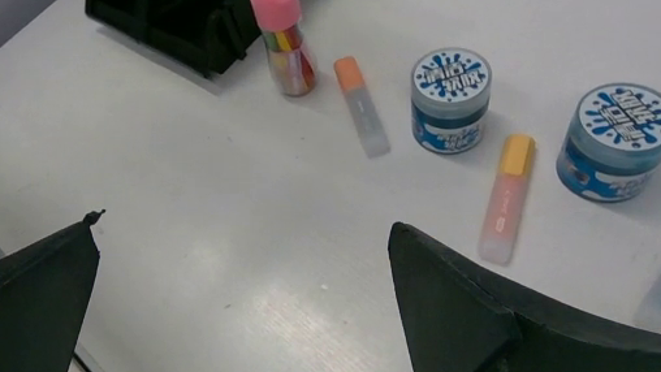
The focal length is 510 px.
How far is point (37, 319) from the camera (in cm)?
11.1
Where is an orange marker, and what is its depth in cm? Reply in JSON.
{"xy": [508, 195], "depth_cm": 40.9}
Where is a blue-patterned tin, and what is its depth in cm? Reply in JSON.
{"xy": [450, 78], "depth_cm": 41.5}
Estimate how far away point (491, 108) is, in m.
0.470
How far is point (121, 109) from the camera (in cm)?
60.0
